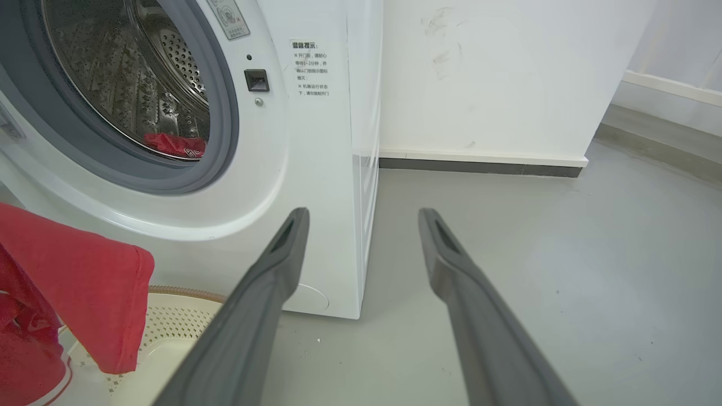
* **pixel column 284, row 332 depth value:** 56.5 centimetres
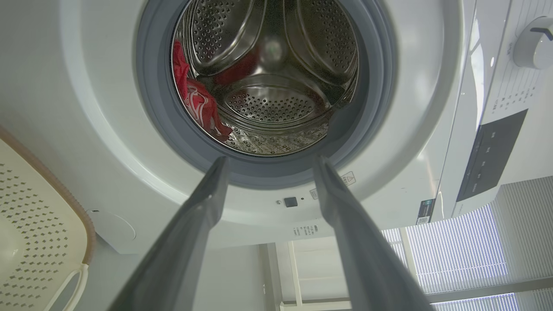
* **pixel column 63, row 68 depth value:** 26.4 centimetres
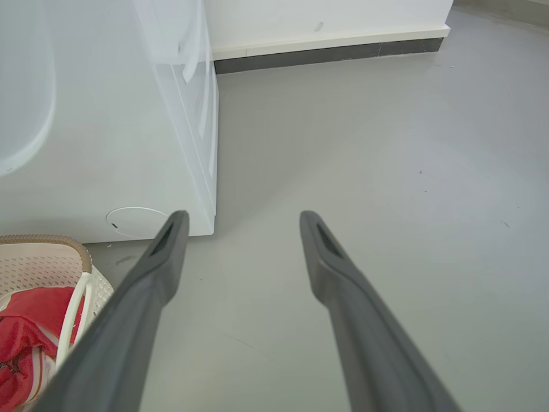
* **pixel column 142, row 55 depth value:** 22.8 centimetres
